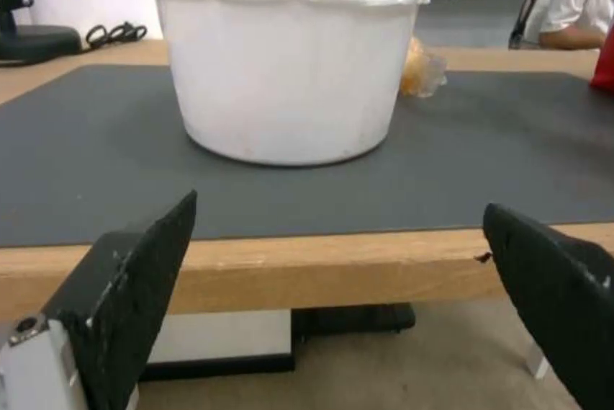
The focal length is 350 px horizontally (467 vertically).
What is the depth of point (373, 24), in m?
0.244
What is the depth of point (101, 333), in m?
0.074
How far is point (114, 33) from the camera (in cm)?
69.6
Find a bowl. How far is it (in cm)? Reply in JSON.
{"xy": [287, 69], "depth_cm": 24.0}
